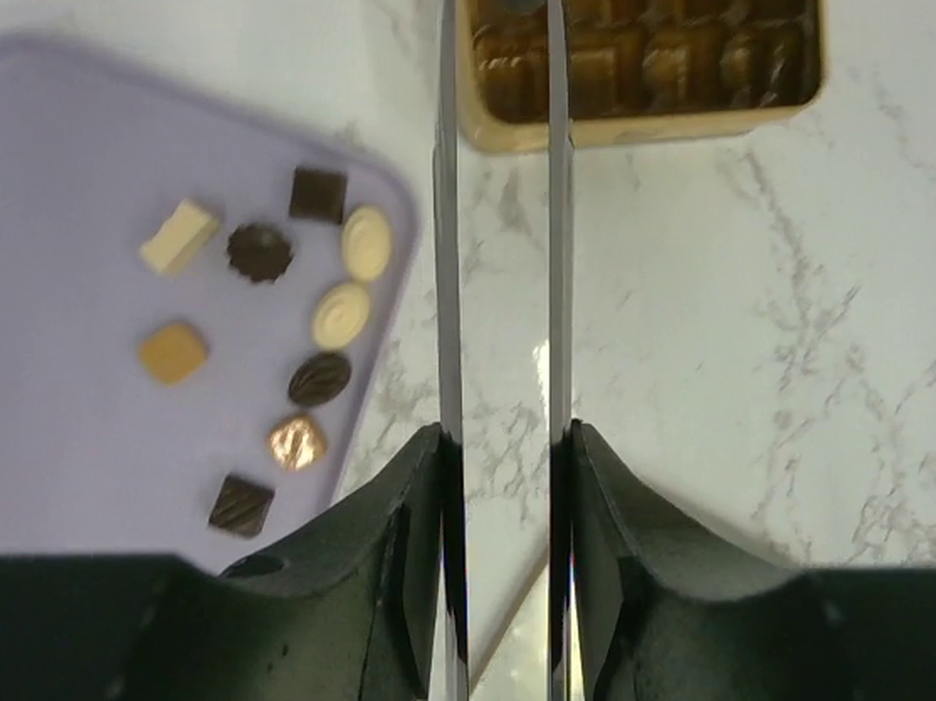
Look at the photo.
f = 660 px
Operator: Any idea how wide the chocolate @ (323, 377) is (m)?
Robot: About 0.023 m
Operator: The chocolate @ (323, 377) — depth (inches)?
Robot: About 13.2 in
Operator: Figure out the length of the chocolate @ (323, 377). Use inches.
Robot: About 1.3 in
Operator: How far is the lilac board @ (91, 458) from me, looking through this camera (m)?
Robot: About 0.331 m
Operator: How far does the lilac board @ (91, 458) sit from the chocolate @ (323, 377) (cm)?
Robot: About 12.4 cm
